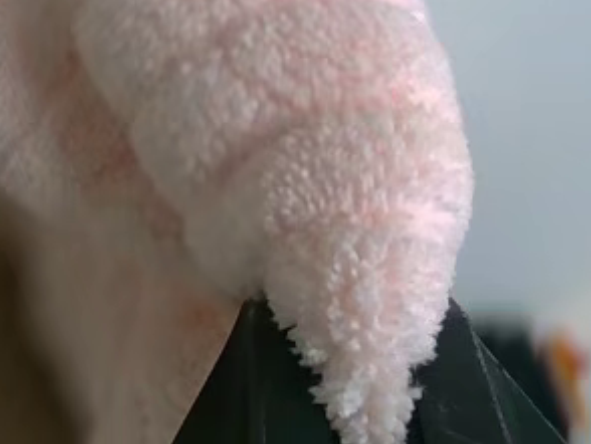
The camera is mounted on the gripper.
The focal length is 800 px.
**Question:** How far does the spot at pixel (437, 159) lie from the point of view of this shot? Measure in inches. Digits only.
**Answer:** 3.0

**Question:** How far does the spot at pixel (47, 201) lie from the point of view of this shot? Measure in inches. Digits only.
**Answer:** 4.1

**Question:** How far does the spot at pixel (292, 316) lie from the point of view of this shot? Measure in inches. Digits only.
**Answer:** 2.8

